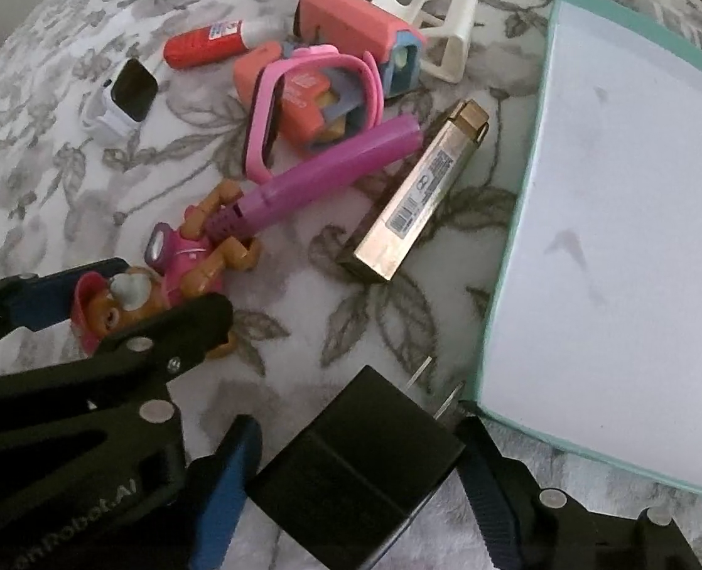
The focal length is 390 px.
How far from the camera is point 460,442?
0.309 ft

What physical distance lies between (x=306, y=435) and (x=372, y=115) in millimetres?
113

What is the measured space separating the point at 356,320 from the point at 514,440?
0.223 feet

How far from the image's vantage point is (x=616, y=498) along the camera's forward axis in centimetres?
9.8

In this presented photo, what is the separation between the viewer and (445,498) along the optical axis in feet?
0.360

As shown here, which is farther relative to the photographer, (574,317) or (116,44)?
(116,44)

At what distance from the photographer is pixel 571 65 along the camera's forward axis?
0.155m

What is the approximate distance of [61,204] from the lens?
178mm

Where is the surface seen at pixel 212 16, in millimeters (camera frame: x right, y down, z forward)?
(-97, -194, 214)

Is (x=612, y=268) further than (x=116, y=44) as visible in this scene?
No

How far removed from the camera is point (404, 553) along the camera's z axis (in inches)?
4.13

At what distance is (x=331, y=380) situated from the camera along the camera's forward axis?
0.419 ft

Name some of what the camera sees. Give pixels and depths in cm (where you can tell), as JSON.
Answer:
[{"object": "teal tray", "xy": [510, 255]}, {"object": "dog", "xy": [115, 305], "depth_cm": 11.4}, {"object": "black plug charger", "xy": [356, 474], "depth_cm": 9.0}]

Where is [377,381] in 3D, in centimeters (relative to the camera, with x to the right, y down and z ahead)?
(0.7, 2.7, 10.4)

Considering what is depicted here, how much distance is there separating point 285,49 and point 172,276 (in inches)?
4.69

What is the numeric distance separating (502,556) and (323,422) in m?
0.057

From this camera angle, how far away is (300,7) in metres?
0.154

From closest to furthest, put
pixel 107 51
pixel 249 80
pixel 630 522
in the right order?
1. pixel 630 522
2. pixel 249 80
3. pixel 107 51
